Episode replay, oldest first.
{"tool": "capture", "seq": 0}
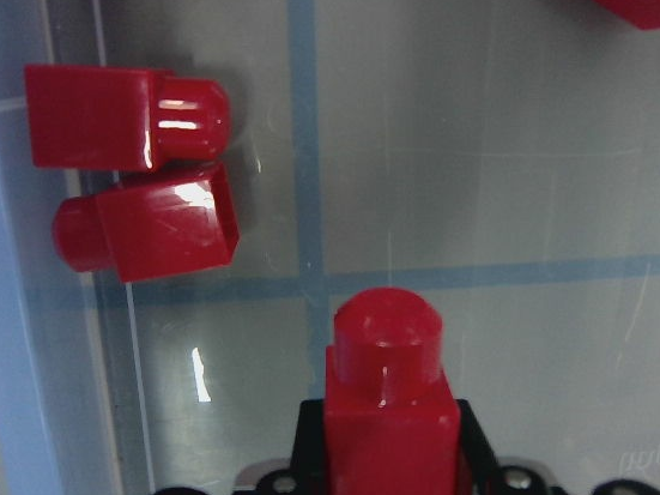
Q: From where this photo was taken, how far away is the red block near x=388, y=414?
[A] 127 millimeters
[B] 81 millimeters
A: [A]
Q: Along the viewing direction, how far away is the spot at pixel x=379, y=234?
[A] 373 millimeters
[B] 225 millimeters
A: [B]
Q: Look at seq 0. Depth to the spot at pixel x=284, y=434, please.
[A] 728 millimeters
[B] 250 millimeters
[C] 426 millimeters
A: [B]
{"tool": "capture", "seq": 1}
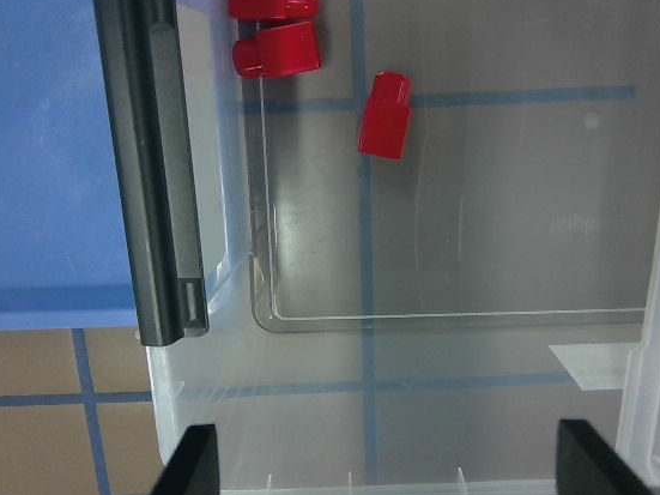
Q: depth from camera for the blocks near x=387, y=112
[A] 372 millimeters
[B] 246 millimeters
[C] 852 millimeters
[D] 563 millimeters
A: [A]
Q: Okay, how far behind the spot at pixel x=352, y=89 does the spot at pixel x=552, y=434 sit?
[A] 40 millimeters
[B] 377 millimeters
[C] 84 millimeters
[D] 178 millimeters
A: [C]
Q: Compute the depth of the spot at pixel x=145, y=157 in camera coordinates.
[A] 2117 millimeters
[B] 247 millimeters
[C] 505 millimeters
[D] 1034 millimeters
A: [B]
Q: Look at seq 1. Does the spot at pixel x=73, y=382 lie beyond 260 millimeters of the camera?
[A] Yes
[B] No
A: [A]
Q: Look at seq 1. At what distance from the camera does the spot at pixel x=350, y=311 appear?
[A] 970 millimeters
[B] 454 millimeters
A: [B]
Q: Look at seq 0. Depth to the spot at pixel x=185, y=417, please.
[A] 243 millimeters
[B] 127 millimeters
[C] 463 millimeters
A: [A]
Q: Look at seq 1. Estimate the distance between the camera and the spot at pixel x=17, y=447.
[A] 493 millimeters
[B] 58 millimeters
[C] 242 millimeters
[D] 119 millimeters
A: [A]
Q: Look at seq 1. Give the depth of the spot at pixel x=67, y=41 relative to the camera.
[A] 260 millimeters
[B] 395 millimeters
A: [B]
